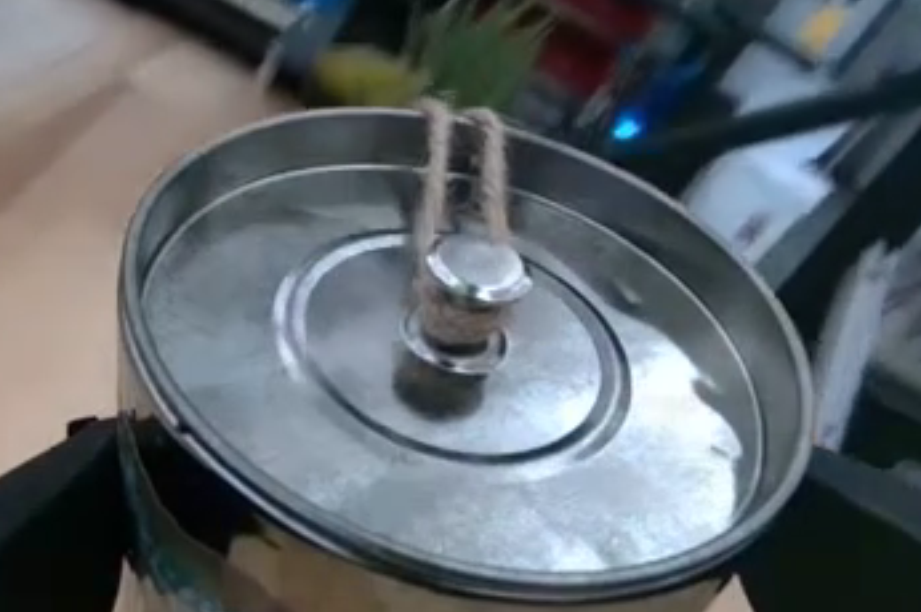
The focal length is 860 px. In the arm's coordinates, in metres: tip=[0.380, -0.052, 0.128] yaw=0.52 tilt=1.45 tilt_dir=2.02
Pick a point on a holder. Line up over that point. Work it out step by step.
Holder: pixel (469, 323)
Going straight down, the gripper lands at: (435, 466)
Offset right in the picture ≈ -0.011 m, after correcting for the viewing angle (in raw pixels, the point is right of the landing spot)
Offset up in the picture ≈ -0.012 m, after correcting for the viewing angle (in raw pixels, the point is above the landing spot)
Picture right, in the arm's axes = (cos(yaw), sin(yaw)) = (cos(0.52), sin(0.52)) = (0.868, 0.497)
Picture up, in the arm's axes = (-sin(yaw), cos(yaw)) = (-0.497, 0.868)
Move = offset right × picture right + offset up × picture up = -0.011 × (0.868, 0.497) + (-0.012) × (-0.497, 0.868) = (-0.004, -0.016) m
Target = tip + move = (0.380, -0.052) + (-0.004, -0.016) = (0.376, -0.068) m
Length of the move = √((-0.004)² + (-0.016)²) = 0.016 m
Already lined up (within 0.02 m)? 0.016 < 0.02, so yes
